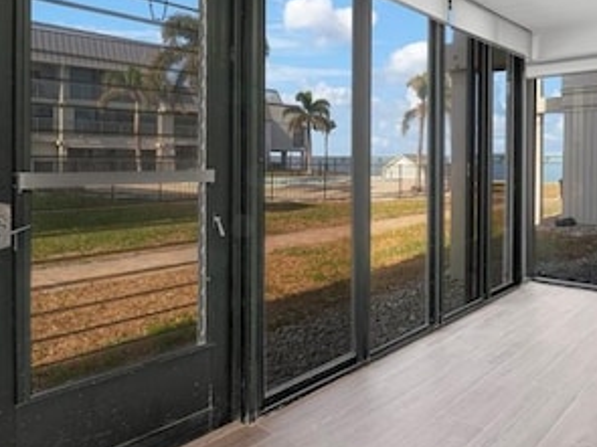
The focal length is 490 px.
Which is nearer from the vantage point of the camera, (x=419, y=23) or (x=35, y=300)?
(x=35, y=300)

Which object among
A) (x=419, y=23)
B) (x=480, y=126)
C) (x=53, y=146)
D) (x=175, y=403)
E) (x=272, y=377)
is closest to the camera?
(x=53, y=146)

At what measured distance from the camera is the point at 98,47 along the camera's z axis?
193 centimetres

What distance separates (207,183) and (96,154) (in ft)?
1.45

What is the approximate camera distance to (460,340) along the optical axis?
315cm

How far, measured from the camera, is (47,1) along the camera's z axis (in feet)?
5.99

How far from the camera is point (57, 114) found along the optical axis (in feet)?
6.22

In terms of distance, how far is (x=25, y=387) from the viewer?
76.3 inches

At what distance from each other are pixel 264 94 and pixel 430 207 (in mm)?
1566

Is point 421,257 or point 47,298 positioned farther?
point 421,257

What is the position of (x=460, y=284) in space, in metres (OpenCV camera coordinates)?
(1.29, 0.47, 3.78)

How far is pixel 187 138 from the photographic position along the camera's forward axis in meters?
2.18

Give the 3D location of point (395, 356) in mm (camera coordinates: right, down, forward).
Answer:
(606, 773, 2991)

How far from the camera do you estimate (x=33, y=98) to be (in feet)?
6.05

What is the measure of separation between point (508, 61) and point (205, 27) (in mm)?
2996

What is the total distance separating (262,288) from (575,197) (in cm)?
320

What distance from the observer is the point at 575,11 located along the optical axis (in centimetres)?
339

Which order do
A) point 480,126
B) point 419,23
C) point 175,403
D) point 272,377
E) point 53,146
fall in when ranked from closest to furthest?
point 53,146, point 175,403, point 272,377, point 419,23, point 480,126

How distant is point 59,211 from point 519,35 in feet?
12.2

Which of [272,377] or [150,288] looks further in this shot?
[272,377]

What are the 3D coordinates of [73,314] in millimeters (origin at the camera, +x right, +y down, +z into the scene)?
(-751, 297, 2015)

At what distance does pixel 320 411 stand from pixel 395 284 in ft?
4.71

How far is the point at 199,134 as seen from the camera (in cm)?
221
